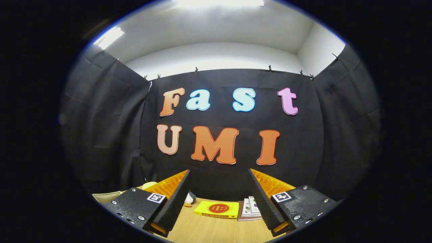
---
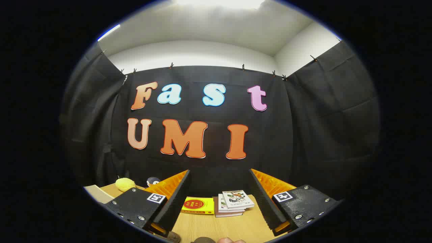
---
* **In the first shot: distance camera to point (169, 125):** 39 inches
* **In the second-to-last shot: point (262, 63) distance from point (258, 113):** 35 inches
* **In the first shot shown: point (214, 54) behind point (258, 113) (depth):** 16 inches
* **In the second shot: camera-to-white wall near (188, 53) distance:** 51 inches
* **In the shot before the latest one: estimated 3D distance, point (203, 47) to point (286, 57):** 50 inches
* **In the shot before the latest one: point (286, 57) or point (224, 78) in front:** Point (224, 78)
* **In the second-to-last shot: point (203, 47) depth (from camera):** 52 inches
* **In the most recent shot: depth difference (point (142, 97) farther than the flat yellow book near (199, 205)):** 16 inches
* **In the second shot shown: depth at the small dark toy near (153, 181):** 21 inches
